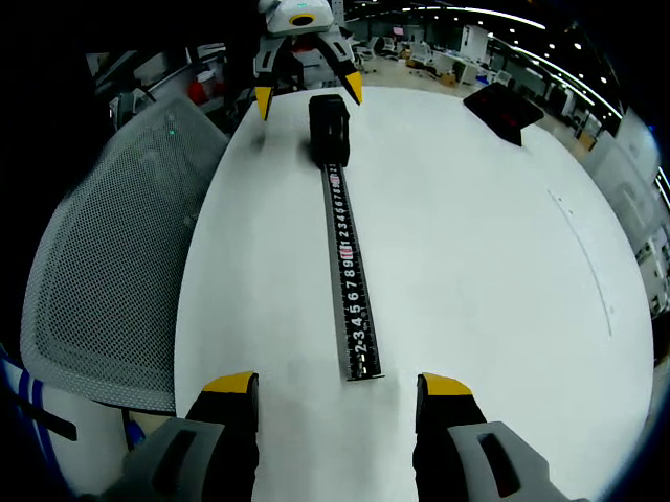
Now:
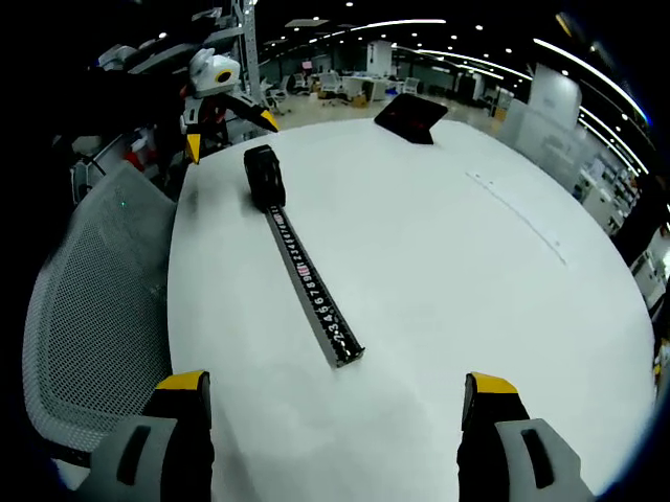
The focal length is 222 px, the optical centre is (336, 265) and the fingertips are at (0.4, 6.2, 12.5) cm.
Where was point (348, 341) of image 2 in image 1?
[369, 357]
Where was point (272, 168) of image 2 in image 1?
[339, 122]
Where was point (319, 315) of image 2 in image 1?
[348, 315]
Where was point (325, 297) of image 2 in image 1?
[361, 294]
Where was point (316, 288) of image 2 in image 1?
[355, 279]
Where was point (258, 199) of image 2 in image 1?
[316, 152]
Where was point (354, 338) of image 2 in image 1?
[377, 355]
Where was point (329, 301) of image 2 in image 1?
[364, 301]
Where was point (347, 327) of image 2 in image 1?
[373, 340]
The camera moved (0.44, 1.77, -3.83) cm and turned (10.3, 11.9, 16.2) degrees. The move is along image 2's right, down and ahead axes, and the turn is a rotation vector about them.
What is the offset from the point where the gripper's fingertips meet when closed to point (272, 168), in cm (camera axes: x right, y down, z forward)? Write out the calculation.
Match in image 1: (339, 122)
Lens distortion: too large to triangulate
Estimated depth ≈ 27.7 cm
Right of the camera ≈ -8.9 cm
Down from the camera ≈ -13.4 cm
From the fingertips = (right, down, depth) - fingertips = (-8.9, -13.4, 27.7) - (0.4, 6.2, 12.5) = (-9.3, -19.6, 15.2) cm
Between the fingers? no
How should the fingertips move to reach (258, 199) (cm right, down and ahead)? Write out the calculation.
Match in image 1: (316, 152)
Lens distortion: too large to triangulate
Estimated depth ≈ 29.8 cm
Right of the camera ≈ -11.4 cm
Down from the camera ≈ -9.6 cm
From the fingertips = (right, down, depth) - fingertips = (-11.4, -9.6, 29.8) - (0.4, 6.2, 12.5) = (-11.8, -15.8, 17.3) cm
Between the fingers? no
